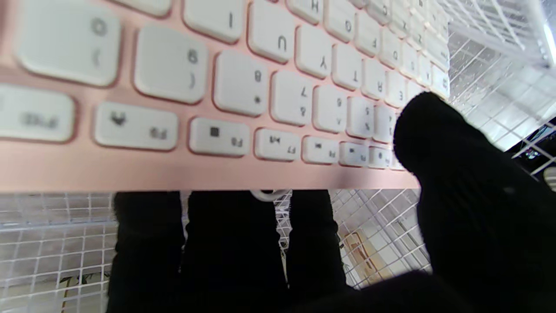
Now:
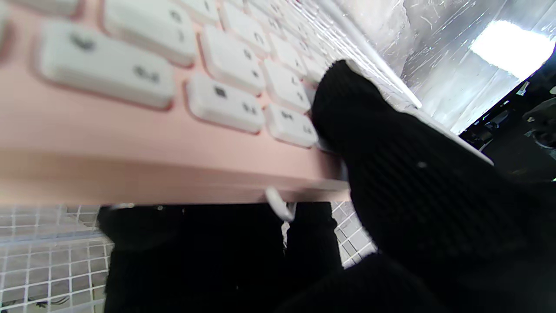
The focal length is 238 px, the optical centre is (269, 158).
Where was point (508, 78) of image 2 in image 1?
out of view
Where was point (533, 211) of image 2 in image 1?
on the gripper
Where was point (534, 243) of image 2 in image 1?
on the gripper
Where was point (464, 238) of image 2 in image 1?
on the gripper
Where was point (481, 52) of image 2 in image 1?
out of view
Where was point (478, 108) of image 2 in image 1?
out of view
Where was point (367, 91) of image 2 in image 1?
on the gripper
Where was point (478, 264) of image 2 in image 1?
on the gripper
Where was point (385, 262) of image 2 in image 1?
on the gripper
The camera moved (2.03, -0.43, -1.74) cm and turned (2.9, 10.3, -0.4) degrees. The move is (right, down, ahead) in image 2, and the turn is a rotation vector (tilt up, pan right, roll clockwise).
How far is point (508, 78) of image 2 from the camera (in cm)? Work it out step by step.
Same point in image 1: out of view, so can't triangulate
Estimated depth ≈ 49.5 cm
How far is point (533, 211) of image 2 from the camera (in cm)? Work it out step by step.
Same point in image 1: it moves with the camera, so can't triangulate
Estimated depth ≈ 5.0 cm
